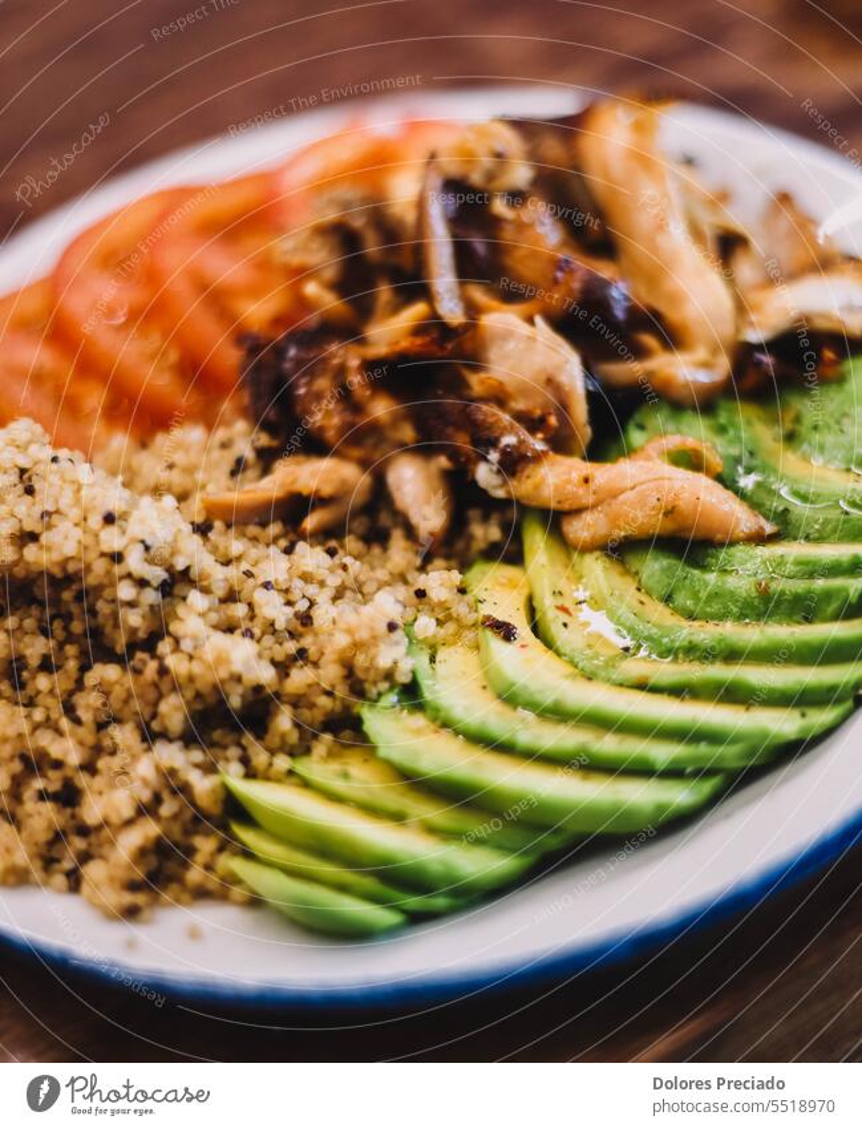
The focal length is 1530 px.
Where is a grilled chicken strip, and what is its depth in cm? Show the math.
Location: (658, 253)
Endpoints: (607, 101), (705, 399)
Size in pixels = √((705 − 607)² + (399 − 101)²) = 314 px
Actual size ≈ 7.9 cm
Distance from the camera = focal length × actual size ÷ size in pixels = 1530 × 7.9 ÷ 314 = 38.5 cm
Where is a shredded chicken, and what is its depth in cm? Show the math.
Location: (611, 486)
Endpoints: (476, 449), (773, 526)
Size in pixels = √((773 − 476)² + (526 − 449)²) = 307 px
Actual size ≈ 7.3 cm
Distance from the camera = focal length × actual size ÷ size in pixels = 1530 × 7.3 ÷ 307 = 36.4 cm
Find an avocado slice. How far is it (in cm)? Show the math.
Location: (608, 700)
Endpoints: (481, 634), (808, 738)
Size in pixels = √((808 − 481)² + (738 − 634)²) = 343 px
Actual size ≈ 7.6 cm
Distance from the camera = focal length × actual size ÷ size in pixels = 1530 × 7.6 ÷ 343 = 33.9 cm
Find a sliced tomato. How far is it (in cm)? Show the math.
Location: (126, 308)
Endpoints: (108, 218), (156, 423)
Size in pixels = √((156 − 108)² + (423 − 218)²) = 211 px
Actual size ≈ 5.3 cm
Distance from the camera = focal length × actual size ÷ size in pixels = 1530 × 5.3 ÷ 211 = 38.4 cm
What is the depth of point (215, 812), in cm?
34.6
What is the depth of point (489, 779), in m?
0.335
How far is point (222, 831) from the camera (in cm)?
34.6
